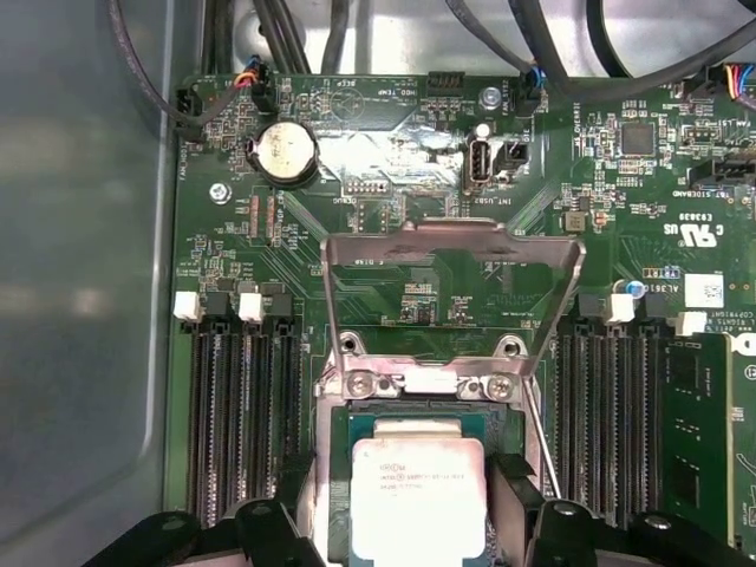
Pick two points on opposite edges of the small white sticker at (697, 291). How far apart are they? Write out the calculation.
Physical size: about 1.4 cm
Opposite edges: (684, 291), (723, 291)
Apparent size = 723 - 684 = 39 px
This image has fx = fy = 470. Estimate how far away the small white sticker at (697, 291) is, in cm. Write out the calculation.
Distance from the camera = focal length * physical size / apparent size = 470 * 1.4 / 39 = 16.9 cm
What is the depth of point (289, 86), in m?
0.168
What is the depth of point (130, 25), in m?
0.140
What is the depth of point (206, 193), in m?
0.166
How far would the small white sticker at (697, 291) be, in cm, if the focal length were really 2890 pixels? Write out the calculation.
Distance from the camera = focal length * physical size / apparent size = 2890 * 1.4 / 39 = 103.7 cm
